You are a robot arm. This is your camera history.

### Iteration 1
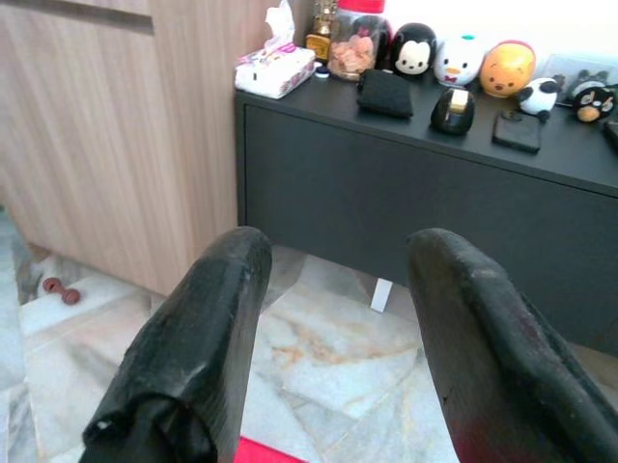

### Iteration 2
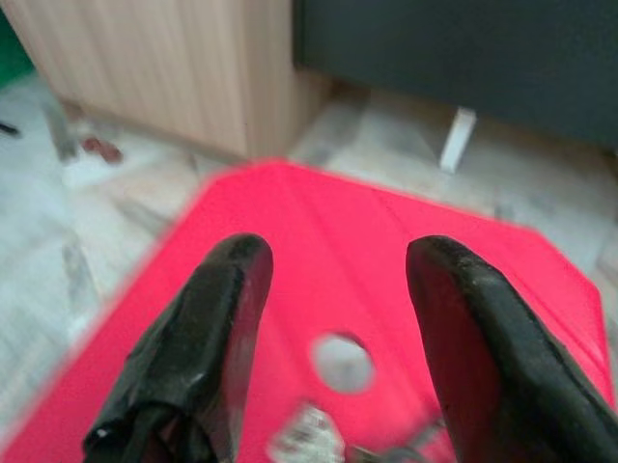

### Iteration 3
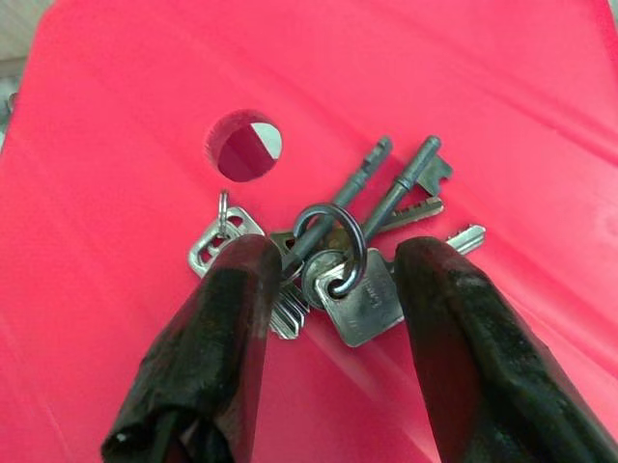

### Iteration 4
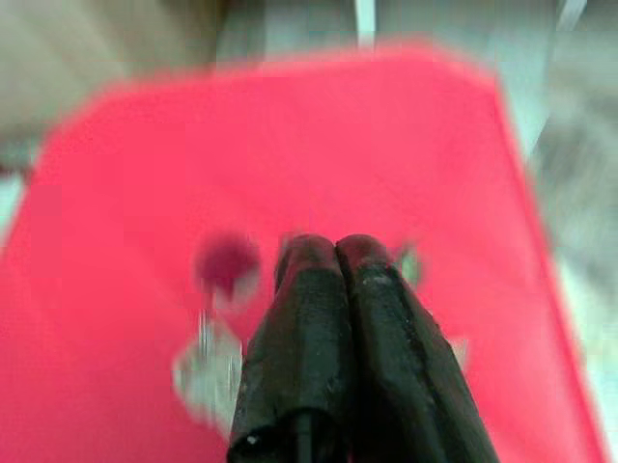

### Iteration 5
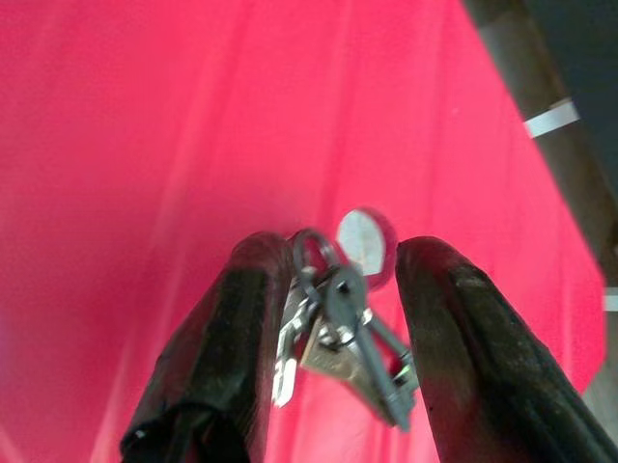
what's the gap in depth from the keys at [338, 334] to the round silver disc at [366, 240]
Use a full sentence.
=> From the camera, the round silver disc at [366, 240] is more distant than the keys at [338, 334] by 2.4 cm.
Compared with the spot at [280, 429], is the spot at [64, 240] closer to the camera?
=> yes
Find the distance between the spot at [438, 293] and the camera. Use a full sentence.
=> The depth of the spot at [438, 293] is 7.3 cm.
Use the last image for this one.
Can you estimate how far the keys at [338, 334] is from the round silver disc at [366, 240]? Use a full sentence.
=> The round silver disc at [366, 240] and the keys at [338, 334] sit about 3.9 cm from each other.
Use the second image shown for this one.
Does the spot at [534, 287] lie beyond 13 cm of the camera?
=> yes
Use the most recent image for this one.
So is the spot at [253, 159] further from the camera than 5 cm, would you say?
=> yes
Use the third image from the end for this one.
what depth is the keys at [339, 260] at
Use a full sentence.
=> Along the camera's viewing axis, the keys at [339, 260] are 11.3 cm out.
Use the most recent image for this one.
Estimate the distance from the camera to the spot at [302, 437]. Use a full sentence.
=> The estimated depth of the spot at [302, 437] from the camera is 12.2 cm.
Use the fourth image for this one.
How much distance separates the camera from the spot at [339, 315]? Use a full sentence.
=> From where the picture was taken, the spot at [339, 315] is about 6.2 cm away.
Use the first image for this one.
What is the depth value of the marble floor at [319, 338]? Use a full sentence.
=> The distance from the camera to the marble floor at [319, 338] is 100.5 cm.
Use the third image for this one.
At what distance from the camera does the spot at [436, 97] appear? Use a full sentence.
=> The picture puts the spot at [436, 97] at a depth of 12.5 cm.
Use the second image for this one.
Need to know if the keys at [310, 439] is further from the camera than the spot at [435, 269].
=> yes
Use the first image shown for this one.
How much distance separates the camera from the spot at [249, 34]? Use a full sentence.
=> The picture puts the spot at [249, 34] at a depth of 72.8 cm.
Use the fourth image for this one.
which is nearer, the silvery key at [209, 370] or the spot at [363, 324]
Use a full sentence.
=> Between the silvery key at [209, 370] and the spot at [363, 324], the one that comes first in depth is the spot at [363, 324].
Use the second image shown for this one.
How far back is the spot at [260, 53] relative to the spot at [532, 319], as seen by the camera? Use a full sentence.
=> Seen from the camera, the spot at [260, 53] lies further off than the spot at [532, 319] by about 61.4 cm.
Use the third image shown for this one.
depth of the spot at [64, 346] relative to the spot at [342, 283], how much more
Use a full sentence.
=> Along the viewing axis, the spot at [64, 346] lies beyond the spot at [342, 283] by 2.9 cm.
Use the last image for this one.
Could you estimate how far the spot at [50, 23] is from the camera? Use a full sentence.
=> The range from the camera to the spot at [50, 23] is 10.5 cm.
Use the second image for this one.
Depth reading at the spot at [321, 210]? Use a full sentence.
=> The estimated depth of the spot at [321, 210] from the camera is 26.9 cm.
